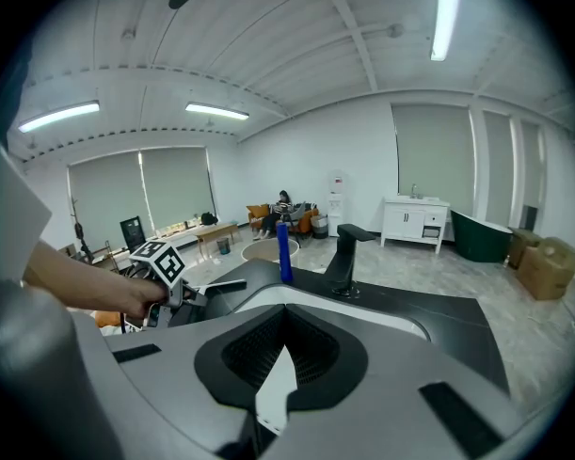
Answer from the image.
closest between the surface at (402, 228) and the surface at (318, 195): The surface at (402, 228).
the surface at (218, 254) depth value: 2.47 m.
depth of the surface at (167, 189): 2.68 m.
